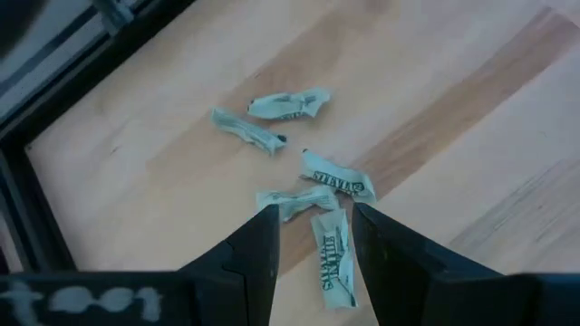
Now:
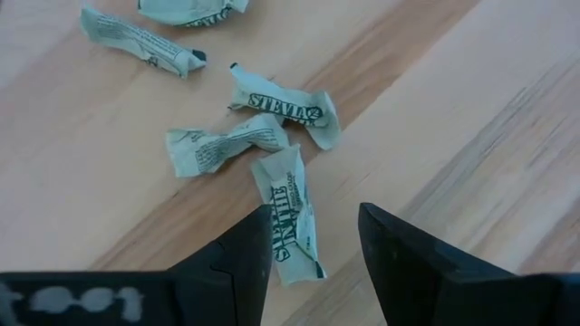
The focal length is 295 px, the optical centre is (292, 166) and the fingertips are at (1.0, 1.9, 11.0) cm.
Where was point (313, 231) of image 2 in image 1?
[351, 272]
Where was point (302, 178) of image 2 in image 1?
[346, 232]
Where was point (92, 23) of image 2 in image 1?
[217, 117]
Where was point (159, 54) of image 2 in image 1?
[257, 140]
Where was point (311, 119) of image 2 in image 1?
[355, 191]
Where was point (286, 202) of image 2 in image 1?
[333, 248]
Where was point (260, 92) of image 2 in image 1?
[321, 170]
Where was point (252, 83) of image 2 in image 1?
[316, 164]
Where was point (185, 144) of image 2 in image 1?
[268, 201]
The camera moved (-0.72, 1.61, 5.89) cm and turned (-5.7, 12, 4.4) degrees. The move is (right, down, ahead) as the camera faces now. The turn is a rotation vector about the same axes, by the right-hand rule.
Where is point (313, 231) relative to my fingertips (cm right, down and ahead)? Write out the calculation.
Match in image 1: (351, 272)
Lens distortion: small, but there's too little parallax to triangulate reliably
Depth ≈ 12.9 cm
Right of the camera = (x - centre x) × depth / focal length = (313 - 292) × 12.9 / 295 = 0.9 cm
Down from the camera = (y - centre y) × depth / focal length = (231 - 166) × 12.9 / 295 = 2.8 cm
Offset = (right, down, depth) - fingertips = (0.9, 2.8, 12.9) - (1.0, 1.9, 11.0) = (-0.1, 0.9, 1.9) cm
Between the fingers? maybe
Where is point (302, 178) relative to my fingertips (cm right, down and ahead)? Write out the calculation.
Match in image 1: (346, 232)
Lens distortion: small
Corrected for the turn = (346, 232) rotated by (5.7, -12, -4.4) degrees = (287, 199)
Parallax in y = 199 - 178 = 21 px
Pixels from centre = 199 - 166 = 33 px
Depth = (focal length × move down - pixels from centre × move ahead) / parallax = (295 × 1.61 - 33 × 5.89) / 21 = (474.95 - 194.37) / 21 = 280.58 / 21 = 13.4 cm
Right of the camera = (x - centre x) × depth / focal length = (302 - 292) × 13.4 / 295 = 0.5 cm
Down from the camera = (y - centre y) × depth / focal length = (178 - 166) × 13.4 / 295 = 0.5 cm
Offset = (right, down, depth) - fingertips = (0.5, 0.5, 13.4) - (1.0, 1.9, 11.0) = (-0.5, -1.4, 2.4) cm
Between the fingers? no
